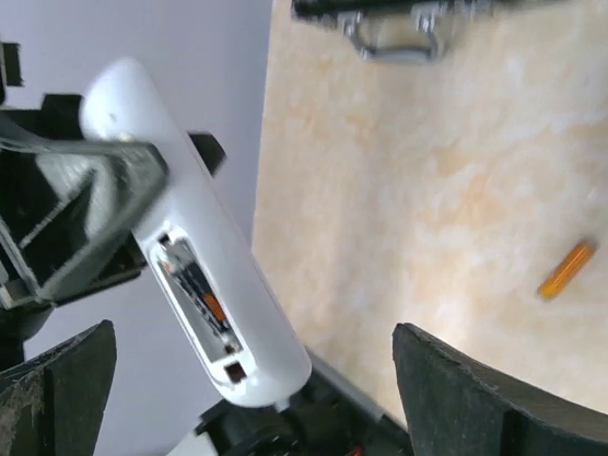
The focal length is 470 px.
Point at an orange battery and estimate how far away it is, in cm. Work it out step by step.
Location: (580, 256)
Opposite edges: (541, 298), (593, 241)
Size in the image = √((593 − 541)² + (298 − 241)²) = 77 px
Real size ≈ 4.6 cm
Distance from the camera = focal length × real size / size in the image = 470 × 4.6 / 77 = 28.1 cm
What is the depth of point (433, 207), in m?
0.393
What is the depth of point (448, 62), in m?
0.372
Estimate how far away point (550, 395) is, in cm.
9.1
